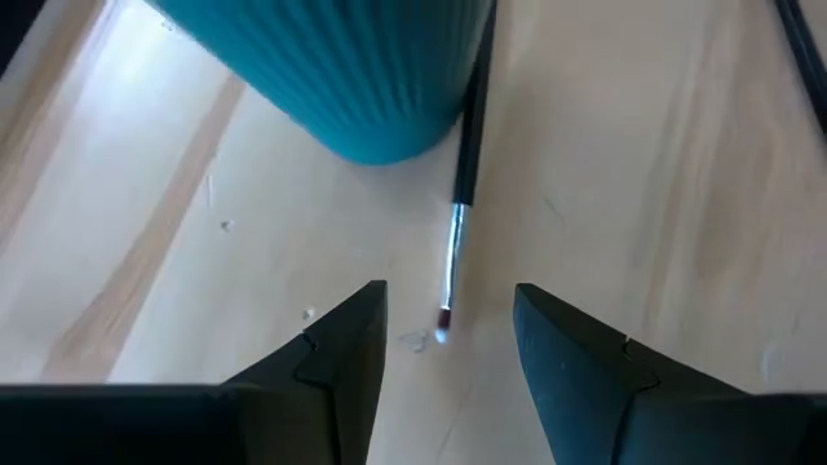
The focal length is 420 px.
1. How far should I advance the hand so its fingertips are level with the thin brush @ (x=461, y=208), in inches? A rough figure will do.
That'd be 1 in.
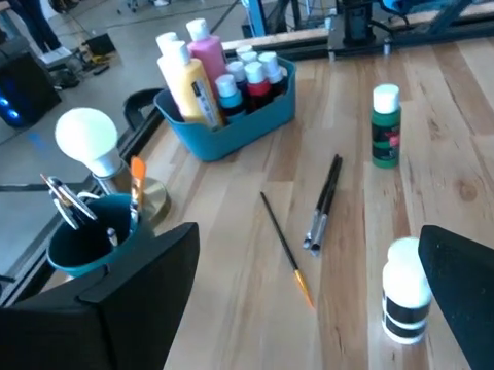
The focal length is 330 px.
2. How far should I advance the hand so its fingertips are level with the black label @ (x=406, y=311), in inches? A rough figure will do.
That'd be 3 in.
